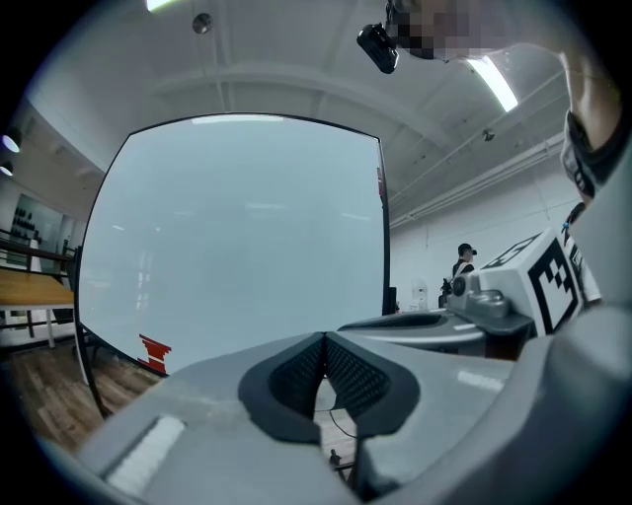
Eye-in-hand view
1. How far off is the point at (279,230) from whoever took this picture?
The z-distance from the camera to the point at (279,230) is 37.0 cm.
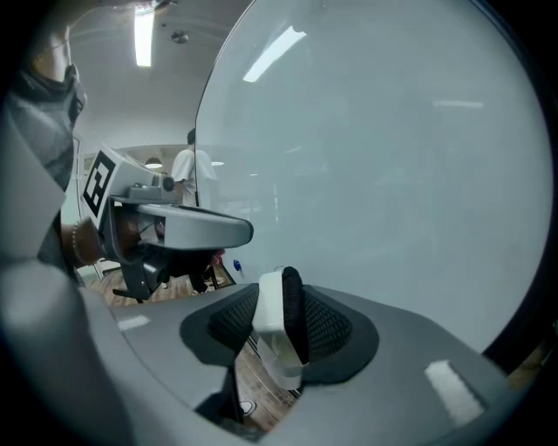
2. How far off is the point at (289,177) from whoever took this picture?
The z-distance from the camera to the point at (289,177) is 14.3 cm.
